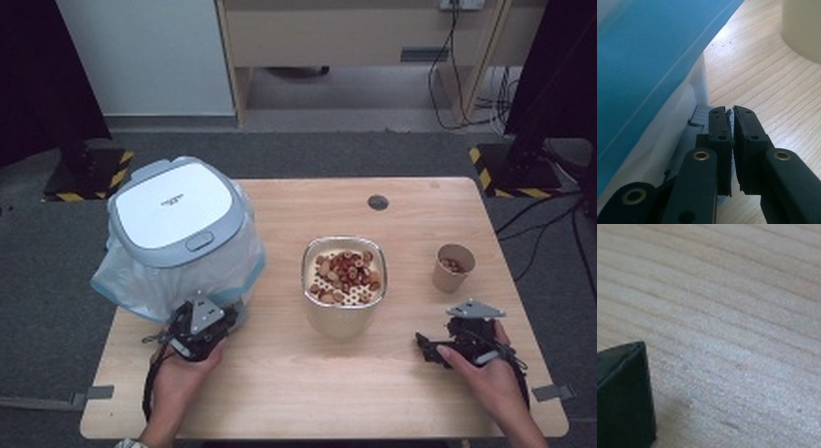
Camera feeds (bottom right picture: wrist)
(1) Now find how far the spot at pixel [805, 308] is from the spot at pixel [688, 291]. [cm]
Solution: 3.3 centimetres
(2) Estimate the camera's range to the spot at pixel [774, 382]. [cm]
Solution: 10.5 centimetres
(3) How far does the camera sit from the spot at pixel [805, 308]? [cm]
Solution: 11.1 centimetres
(4) How far off is the spot at pixel [774, 257] from whoever took this picture? [cm]
Solution: 12.0 centimetres
(5) i need the depth for the spot at pixel [776, 302]
[cm]
Solution: 11.4 centimetres
(6) In this picture, how far from the camera is the spot at pixel [774, 386]? [cm]
Solution: 10.4 centimetres
